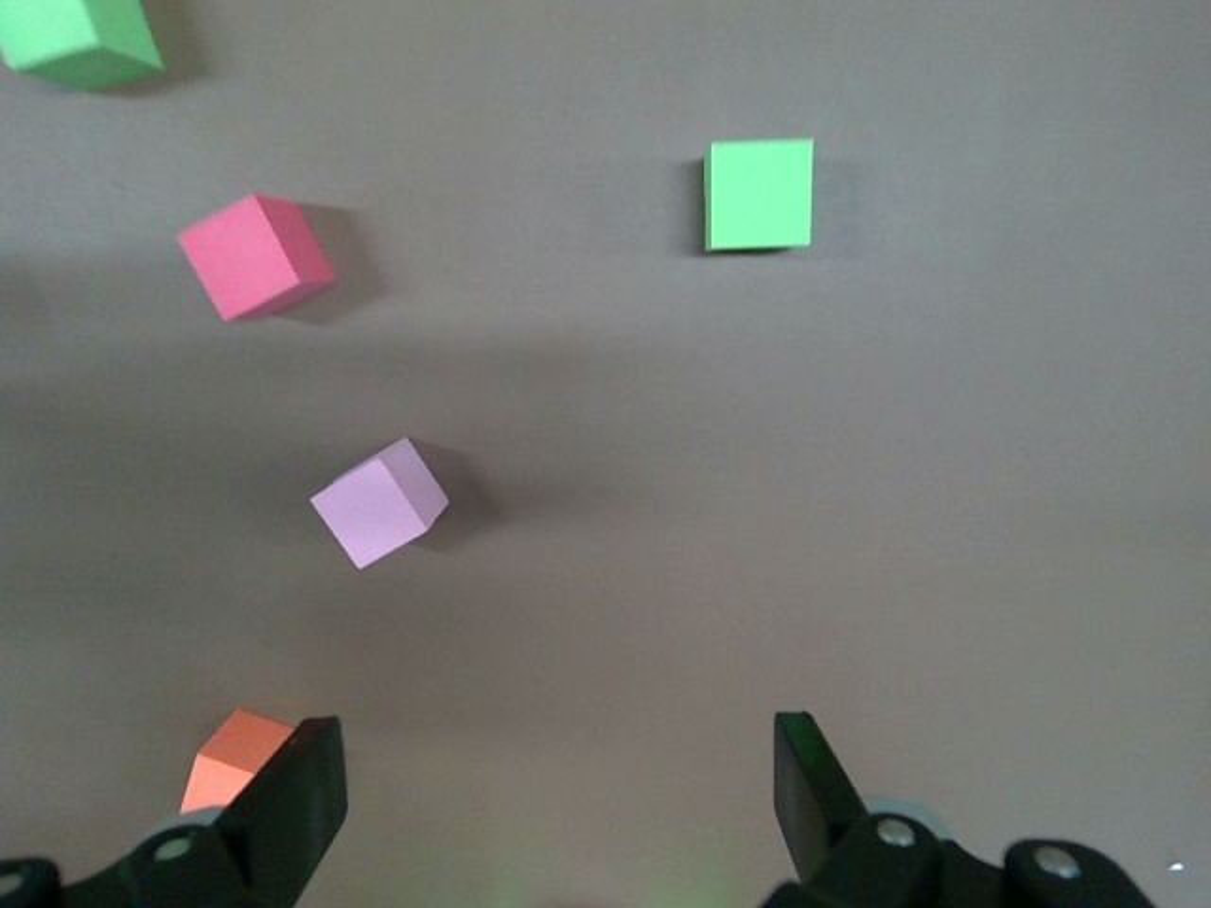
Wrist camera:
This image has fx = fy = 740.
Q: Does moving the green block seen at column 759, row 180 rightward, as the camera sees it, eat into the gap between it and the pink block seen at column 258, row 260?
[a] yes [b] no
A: b
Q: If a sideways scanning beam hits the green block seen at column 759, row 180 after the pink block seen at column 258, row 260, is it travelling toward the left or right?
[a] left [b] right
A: b
